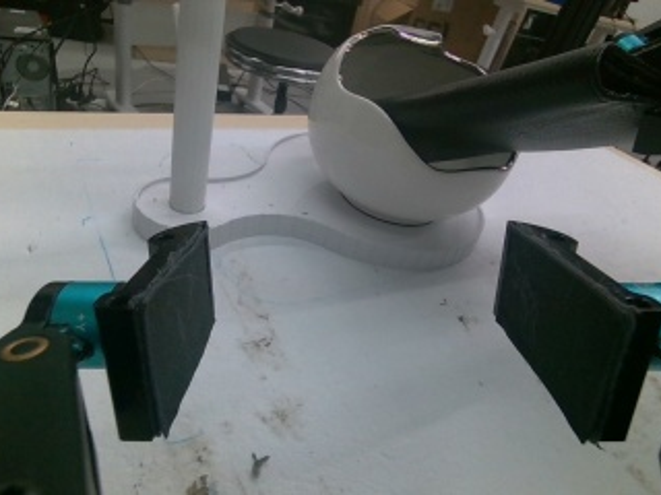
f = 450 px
larger camera distance point [189, 168] or point [449, 265]: point [449, 265]
lens-to-point [5, 287] distance: 19.7 cm
point [381, 265] depth (from camera): 28.1 cm
distance from camera to point [465, 413]: 20.7 cm
depth of point [383, 386]: 20.7 cm
